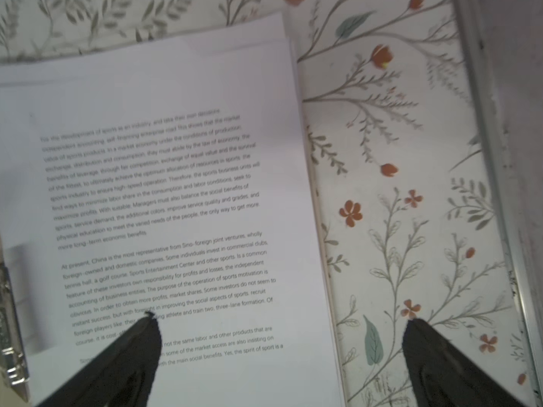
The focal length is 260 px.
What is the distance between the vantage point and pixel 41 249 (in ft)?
0.640

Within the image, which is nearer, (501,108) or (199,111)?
(199,111)

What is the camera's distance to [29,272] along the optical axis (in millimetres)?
196

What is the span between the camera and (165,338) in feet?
0.650

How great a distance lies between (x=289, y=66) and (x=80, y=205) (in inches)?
6.97

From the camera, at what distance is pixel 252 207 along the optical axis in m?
0.186

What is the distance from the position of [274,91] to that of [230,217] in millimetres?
90

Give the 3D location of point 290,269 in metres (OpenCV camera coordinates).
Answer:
(0.015, 0.044, 0.189)

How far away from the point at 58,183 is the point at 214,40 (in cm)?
14.8

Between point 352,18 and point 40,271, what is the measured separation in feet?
0.918

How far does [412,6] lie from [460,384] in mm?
207

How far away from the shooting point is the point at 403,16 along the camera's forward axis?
0.169m

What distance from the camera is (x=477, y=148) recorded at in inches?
6.88

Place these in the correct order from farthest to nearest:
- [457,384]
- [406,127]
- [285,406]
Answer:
[285,406], [406,127], [457,384]

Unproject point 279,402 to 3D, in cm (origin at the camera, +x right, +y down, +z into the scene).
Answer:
(0.7, 13.7, 19.9)

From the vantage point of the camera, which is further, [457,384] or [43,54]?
[43,54]

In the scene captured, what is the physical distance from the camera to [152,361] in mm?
98

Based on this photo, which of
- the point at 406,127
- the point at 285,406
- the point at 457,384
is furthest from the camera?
the point at 285,406

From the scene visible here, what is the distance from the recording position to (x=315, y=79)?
176mm

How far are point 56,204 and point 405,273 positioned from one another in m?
0.257

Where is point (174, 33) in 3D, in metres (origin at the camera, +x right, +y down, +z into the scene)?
(-0.068, -0.113, 0.178)

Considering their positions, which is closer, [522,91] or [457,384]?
[457,384]

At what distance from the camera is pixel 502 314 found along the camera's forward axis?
0.185 meters
